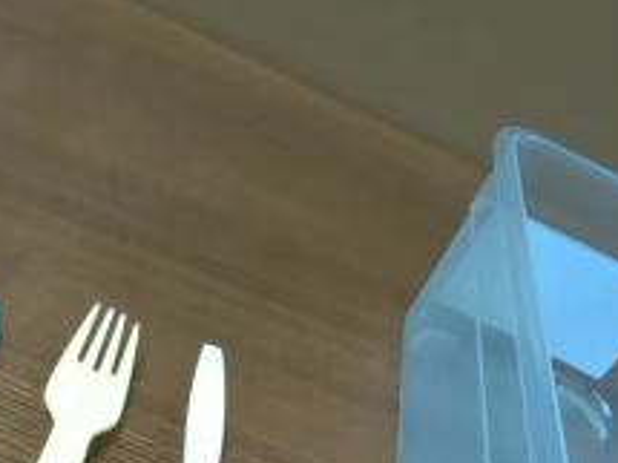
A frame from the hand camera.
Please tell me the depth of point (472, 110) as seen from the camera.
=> 605 millimeters.
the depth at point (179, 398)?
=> 325 millimeters.
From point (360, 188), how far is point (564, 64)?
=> 160 millimeters.
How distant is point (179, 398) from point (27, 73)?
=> 211 millimeters.
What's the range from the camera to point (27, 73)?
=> 457 millimeters.
